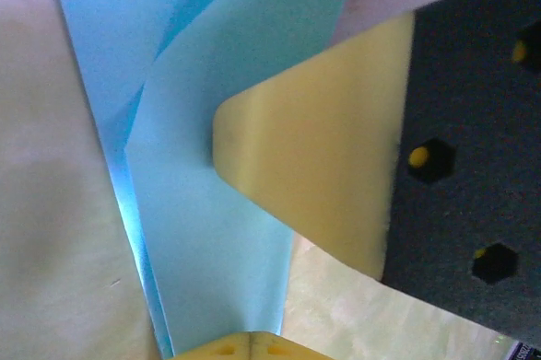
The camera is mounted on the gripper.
- the blue sheet near (x=194, y=50) lateral offset from jaws (cm; use signs: + is right): -1
